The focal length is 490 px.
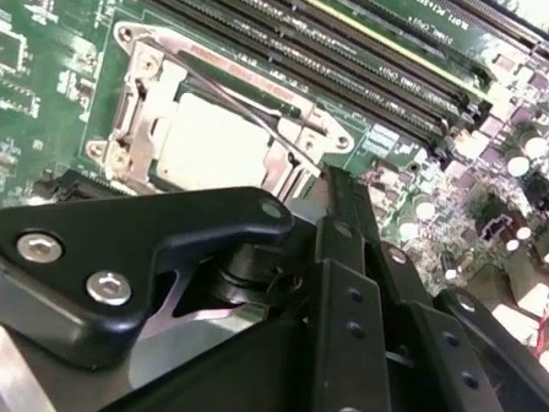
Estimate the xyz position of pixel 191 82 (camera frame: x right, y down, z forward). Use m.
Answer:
(-0.032, -0.048, 0.193)

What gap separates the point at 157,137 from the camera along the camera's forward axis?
206mm

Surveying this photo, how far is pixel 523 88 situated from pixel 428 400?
0.469 feet

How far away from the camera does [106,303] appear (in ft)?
0.229

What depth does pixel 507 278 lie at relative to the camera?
0.706 feet

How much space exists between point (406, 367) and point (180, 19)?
0.484ft

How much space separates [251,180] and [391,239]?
7.0cm

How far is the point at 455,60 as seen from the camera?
0.577 feet

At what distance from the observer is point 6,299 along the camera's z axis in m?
0.069

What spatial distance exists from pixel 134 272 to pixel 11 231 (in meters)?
0.019

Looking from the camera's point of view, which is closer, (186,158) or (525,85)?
(525,85)

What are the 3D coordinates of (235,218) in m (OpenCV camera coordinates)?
(-0.008, 0.003, 0.103)

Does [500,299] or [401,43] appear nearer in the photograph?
[401,43]

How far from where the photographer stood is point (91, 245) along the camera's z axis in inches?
3.09

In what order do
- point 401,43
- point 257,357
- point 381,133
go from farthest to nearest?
point 381,133 → point 401,43 → point 257,357

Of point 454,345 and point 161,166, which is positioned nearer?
point 454,345

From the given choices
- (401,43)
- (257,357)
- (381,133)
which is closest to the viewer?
(257,357)

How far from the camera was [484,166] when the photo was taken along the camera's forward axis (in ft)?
0.650

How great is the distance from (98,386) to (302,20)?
0.475 ft

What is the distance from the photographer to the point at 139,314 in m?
0.071

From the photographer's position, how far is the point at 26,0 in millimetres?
190

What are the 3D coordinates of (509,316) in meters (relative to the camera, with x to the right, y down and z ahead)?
(0.102, 0.048, 0.203)

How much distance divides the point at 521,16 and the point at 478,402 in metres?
0.143
